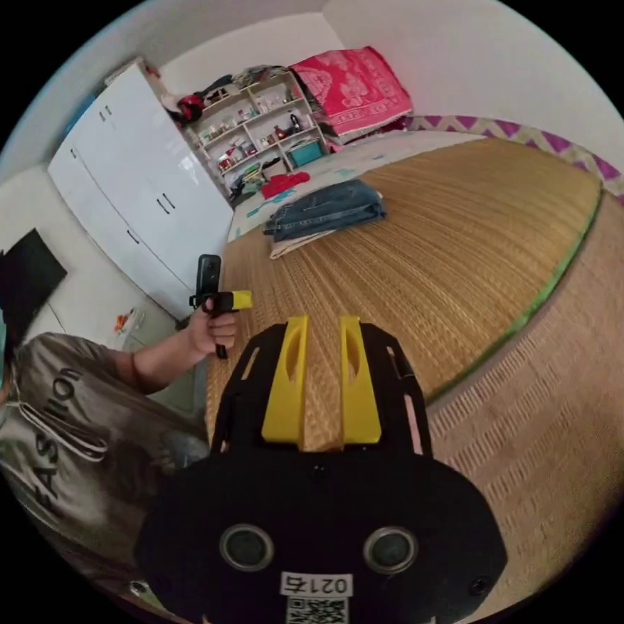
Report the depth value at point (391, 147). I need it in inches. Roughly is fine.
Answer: Somewhere near 45 inches.
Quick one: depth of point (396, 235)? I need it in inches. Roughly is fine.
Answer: 18 inches.
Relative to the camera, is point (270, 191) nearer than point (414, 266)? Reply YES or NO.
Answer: NO
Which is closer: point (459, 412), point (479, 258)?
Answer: Going with point (459, 412).
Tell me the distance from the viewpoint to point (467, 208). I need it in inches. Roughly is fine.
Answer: Depth: 17 inches.
